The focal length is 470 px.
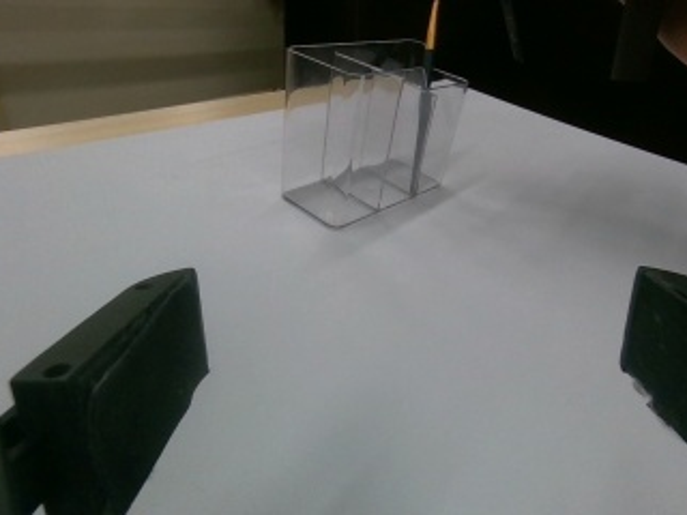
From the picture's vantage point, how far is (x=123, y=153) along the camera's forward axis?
0.36 metres

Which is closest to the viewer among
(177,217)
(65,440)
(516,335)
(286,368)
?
(65,440)

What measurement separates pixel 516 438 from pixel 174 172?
0.29m

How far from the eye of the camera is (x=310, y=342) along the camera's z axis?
227 millimetres

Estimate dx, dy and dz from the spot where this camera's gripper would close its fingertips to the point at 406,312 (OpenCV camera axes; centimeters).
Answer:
(1.9, 2.2, 13.9)

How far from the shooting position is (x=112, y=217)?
0.29 meters

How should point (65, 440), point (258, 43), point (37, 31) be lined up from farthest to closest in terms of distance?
1. point (258, 43)
2. point (37, 31)
3. point (65, 440)

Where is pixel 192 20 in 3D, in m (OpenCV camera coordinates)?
(-0.483, -0.761, 1.511)

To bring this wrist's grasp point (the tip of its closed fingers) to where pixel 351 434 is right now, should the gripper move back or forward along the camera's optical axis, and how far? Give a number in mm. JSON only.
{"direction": "forward", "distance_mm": 75}

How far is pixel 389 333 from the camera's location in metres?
0.24

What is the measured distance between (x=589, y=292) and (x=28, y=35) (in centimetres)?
147.3

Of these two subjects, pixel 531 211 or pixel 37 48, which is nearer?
pixel 531 211

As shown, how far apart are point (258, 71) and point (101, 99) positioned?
1.918 feet

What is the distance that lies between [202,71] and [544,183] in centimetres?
149.1

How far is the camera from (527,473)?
0.595ft

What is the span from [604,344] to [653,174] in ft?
1.02

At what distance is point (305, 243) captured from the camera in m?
0.29

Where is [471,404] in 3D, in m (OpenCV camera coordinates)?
(0.057, 0.066, 0.206)

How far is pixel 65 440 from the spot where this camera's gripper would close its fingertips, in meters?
0.07

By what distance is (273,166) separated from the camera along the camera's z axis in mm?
378

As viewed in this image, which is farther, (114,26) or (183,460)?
(114,26)

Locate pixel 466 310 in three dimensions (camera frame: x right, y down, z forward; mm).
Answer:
(70, 29, 258)

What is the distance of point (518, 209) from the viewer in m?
0.37

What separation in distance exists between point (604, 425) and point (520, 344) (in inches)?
2.12

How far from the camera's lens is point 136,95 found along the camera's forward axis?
1498 mm

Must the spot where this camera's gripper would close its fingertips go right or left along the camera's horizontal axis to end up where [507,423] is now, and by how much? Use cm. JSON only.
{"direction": "right", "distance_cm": 5.6}

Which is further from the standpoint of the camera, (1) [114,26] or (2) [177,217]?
(1) [114,26]
